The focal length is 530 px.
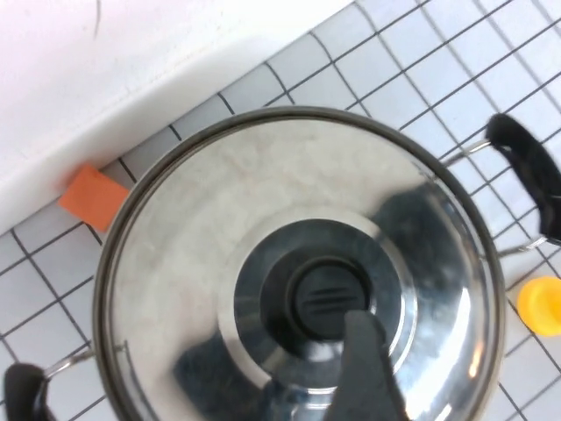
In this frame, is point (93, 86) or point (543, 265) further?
point (543, 265)

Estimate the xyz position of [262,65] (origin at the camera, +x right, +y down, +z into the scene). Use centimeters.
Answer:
(-1.1, -12.1, 40.9)

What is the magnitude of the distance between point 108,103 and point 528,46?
0.347 m

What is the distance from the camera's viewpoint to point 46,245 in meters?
0.371

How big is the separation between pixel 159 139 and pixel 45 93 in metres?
0.141

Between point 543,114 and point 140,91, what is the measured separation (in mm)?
325

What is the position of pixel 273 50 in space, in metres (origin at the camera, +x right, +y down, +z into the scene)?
(-0.003, -0.128, 0.397)

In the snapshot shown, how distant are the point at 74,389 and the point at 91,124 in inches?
6.91

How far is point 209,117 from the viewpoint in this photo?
1.302ft

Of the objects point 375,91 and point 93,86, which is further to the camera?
point 375,91

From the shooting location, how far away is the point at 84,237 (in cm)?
36.9

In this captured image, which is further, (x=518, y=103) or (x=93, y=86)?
(x=518, y=103)

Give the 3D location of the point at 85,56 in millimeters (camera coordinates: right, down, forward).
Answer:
(-88, -76, 247)

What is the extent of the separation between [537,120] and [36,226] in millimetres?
396

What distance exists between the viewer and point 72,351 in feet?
1.188

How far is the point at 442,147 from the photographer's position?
419 mm

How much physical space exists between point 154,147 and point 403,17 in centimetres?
22.5

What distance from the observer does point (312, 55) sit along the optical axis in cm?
41.7

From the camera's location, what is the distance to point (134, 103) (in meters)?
0.322

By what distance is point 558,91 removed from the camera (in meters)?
0.447

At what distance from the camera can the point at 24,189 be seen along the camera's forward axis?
323mm
